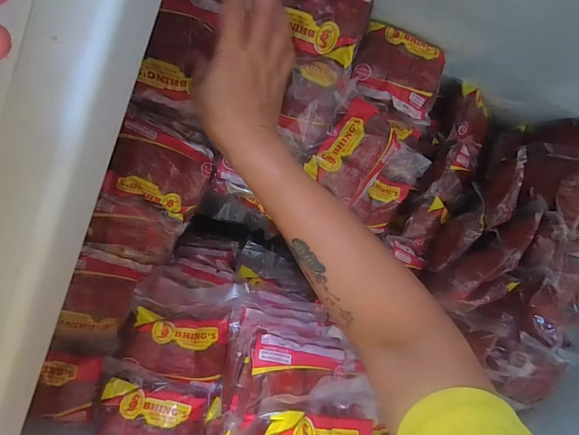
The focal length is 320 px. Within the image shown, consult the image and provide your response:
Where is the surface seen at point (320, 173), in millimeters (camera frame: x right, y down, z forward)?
(35, -51, 370)

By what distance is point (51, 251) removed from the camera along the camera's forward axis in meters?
0.20

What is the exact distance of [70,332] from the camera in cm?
36.6

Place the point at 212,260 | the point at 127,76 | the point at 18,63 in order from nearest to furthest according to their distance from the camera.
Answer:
1. the point at 18,63
2. the point at 127,76
3. the point at 212,260

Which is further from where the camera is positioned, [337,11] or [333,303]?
[337,11]

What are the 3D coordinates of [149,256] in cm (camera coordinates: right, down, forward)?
(-18.3, 5.0, 41.6)

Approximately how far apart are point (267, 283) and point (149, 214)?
0.676 feet

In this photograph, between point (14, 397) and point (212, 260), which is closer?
point (14, 397)

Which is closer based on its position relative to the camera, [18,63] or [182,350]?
[18,63]

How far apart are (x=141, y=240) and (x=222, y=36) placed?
10.66 inches

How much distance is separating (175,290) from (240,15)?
1.052 ft

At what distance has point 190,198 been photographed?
403mm

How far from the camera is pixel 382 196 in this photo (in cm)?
44.2

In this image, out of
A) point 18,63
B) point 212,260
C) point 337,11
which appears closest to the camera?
point 18,63

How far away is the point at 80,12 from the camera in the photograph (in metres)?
0.17

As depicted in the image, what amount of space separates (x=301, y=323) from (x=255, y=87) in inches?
11.54

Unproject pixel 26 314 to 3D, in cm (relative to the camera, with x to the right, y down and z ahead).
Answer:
(-16.6, 6.1, 20.2)

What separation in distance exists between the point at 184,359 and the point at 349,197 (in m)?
0.28

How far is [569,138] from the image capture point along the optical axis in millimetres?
472

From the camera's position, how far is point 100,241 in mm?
392

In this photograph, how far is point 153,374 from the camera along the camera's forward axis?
0.38 metres

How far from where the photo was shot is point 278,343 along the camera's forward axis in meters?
0.34

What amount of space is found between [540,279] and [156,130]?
54.6 centimetres
